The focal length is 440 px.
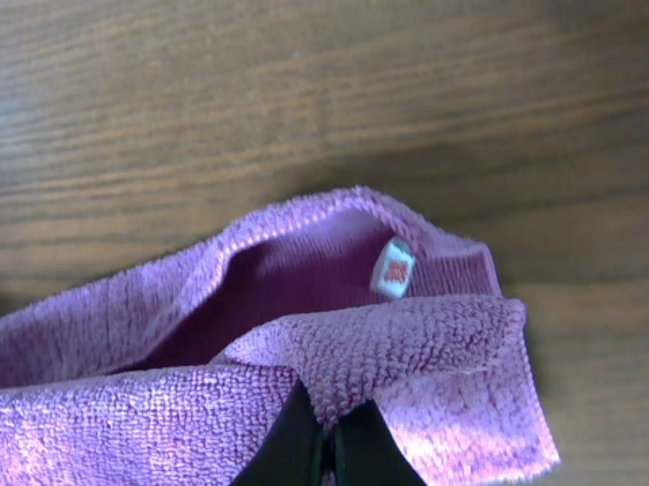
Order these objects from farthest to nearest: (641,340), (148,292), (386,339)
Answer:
(148,292) > (641,340) > (386,339)

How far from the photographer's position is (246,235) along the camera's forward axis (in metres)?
0.157

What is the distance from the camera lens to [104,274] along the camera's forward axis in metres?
0.195

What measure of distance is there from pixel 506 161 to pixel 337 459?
0.135 metres

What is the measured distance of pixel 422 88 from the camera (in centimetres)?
17.4

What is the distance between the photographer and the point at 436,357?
87 millimetres

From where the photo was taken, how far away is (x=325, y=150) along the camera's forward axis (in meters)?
0.180

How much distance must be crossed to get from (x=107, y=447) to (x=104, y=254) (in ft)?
0.319

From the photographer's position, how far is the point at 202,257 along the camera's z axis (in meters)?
0.173

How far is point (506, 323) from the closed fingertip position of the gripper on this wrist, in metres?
0.043

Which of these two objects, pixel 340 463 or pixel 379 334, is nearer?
pixel 340 463

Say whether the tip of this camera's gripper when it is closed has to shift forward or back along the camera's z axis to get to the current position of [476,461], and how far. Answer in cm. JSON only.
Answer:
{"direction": "forward", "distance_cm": 4.3}

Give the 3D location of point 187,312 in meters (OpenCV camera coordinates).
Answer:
(-0.052, 0.027, 0.168)

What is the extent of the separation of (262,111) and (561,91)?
11.8 centimetres

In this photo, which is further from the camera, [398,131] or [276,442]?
[398,131]

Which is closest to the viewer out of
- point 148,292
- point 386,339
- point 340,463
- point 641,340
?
point 340,463

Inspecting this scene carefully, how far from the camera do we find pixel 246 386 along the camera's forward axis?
0.342 ft

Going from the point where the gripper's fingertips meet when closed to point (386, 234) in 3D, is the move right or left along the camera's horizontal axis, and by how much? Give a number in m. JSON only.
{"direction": "right", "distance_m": 0.021}

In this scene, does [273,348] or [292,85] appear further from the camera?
[292,85]

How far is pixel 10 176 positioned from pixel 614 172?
265mm

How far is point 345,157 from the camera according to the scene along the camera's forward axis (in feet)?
0.582

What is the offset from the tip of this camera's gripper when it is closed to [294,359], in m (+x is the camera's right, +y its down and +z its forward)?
(-0.006, -0.010, -0.003)

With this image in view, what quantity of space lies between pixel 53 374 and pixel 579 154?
22.6 centimetres

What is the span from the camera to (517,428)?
0.438 feet

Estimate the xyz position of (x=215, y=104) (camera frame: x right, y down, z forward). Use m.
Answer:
(-0.048, -0.061, 0.194)

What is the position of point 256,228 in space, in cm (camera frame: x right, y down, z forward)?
(-2.4, -0.5, 15.6)

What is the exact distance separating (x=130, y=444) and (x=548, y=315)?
0.459 ft
